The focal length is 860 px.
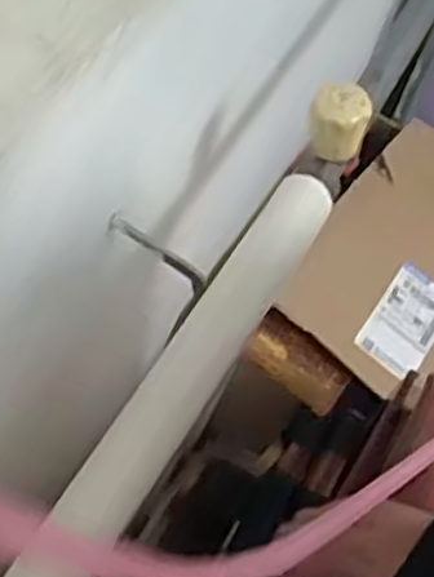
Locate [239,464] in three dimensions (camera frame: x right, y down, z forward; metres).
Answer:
(0.027, 0.215, 1.064)

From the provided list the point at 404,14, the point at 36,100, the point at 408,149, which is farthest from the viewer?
the point at 404,14

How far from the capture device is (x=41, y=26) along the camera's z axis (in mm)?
418

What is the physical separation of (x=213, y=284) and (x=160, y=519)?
2.181 feet

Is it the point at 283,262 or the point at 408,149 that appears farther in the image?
the point at 408,149

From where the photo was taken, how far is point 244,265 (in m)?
0.579

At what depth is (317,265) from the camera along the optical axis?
39.71 inches

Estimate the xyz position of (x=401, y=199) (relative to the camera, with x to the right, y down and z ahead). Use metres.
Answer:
(0.224, -0.109, 1.065)

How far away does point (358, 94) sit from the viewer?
56.7 cm

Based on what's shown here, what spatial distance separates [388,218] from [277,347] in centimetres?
23.9

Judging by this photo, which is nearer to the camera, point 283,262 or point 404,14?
point 283,262

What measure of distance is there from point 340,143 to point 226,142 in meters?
0.229

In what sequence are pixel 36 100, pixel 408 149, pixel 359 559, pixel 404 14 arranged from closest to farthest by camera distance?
1. pixel 36 100
2. pixel 359 559
3. pixel 408 149
4. pixel 404 14

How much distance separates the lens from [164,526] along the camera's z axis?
3.751 ft

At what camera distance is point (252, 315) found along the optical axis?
57.1 centimetres

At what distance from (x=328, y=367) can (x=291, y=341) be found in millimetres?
51

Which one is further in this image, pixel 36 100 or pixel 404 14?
pixel 404 14

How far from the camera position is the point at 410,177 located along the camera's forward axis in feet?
3.500

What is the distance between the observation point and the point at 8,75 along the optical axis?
40.4 centimetres

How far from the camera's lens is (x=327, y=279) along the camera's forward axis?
1.009 metres

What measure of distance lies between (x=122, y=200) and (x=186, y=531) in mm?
650

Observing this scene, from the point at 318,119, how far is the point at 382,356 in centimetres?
45.7

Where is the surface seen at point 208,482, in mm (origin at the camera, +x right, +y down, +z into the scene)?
(-11, 248, 1111)
